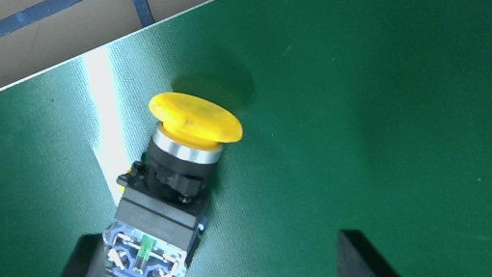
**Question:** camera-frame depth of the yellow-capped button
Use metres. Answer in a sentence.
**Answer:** The camera is separated from the yellow-capped button by 0.183 meters.

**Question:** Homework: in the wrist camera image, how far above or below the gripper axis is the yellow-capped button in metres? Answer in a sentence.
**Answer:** In the end effector frame, the vertical misalignment between the approach axis and the yellow-capped button is 0.042 meters up.

